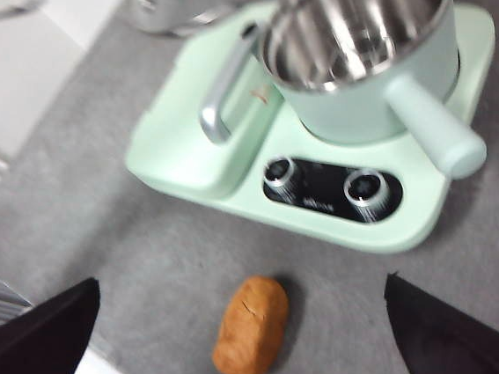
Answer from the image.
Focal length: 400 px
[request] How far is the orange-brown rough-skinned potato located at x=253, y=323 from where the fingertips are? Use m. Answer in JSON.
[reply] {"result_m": 0.24}
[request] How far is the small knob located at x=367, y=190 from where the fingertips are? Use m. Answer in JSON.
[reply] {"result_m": 0.22}
